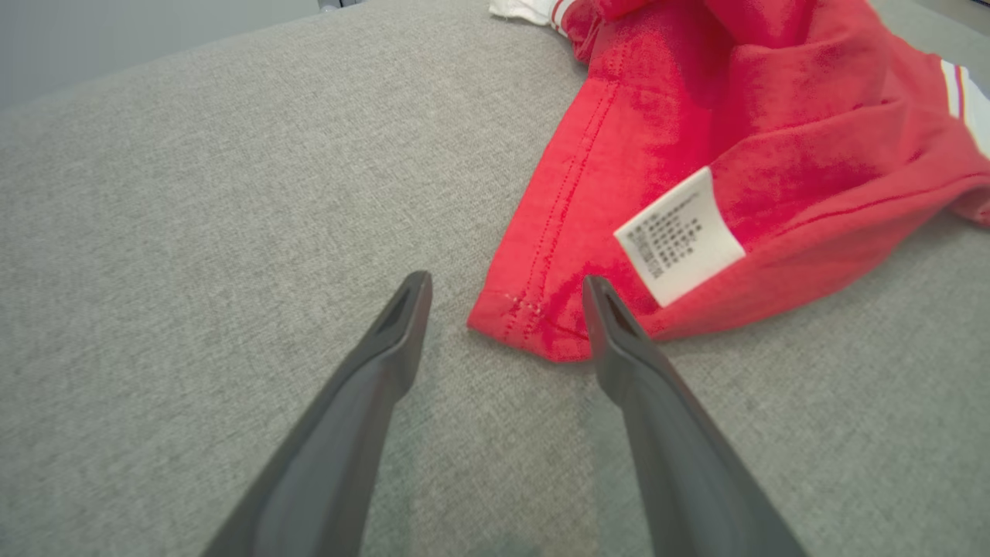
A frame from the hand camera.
Operator: To slip past the garment at pixel (761, 101) without contact, should the gripper travel along the right or left part of the frame?
Robot: left
Operator: To keep the garment at pixel (761, 101) in view, which half of the photo should you cover, the right or left?
Robot: left
